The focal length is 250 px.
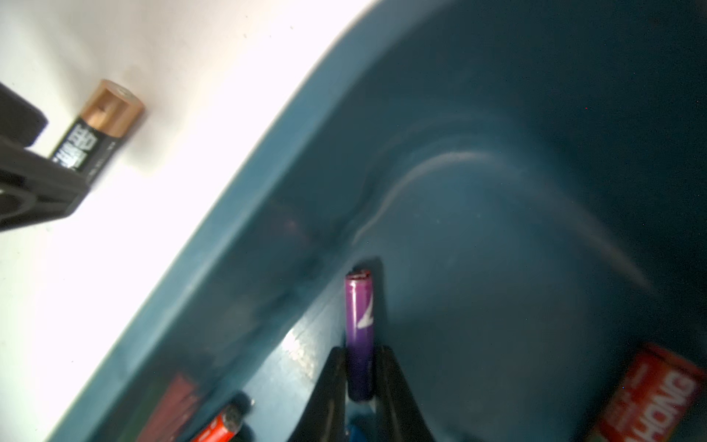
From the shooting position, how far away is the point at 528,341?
89mm

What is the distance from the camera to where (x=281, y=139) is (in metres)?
0.035

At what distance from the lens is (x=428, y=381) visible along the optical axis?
9.4cm

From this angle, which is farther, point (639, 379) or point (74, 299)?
point (74, 299)

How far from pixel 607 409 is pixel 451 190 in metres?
0.089

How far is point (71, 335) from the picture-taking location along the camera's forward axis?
113 mm

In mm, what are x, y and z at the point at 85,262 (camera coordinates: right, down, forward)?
(-120, 18, 111)

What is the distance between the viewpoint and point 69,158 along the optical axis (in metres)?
0.097

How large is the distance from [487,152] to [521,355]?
0.069 m

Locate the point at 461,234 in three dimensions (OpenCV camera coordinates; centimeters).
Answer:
(3.9, 0.5, 9.0)

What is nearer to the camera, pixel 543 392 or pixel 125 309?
pixel 543 392

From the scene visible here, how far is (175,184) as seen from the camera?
10.4cm

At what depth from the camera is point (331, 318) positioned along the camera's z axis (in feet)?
0.319

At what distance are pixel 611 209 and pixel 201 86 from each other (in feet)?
0.513

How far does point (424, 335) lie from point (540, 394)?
4.5cm

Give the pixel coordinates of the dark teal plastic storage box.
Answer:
(497, 153)

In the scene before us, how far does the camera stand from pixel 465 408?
93 millimetres

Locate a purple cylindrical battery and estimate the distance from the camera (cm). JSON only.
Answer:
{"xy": [359, 314], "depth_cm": 8.7}
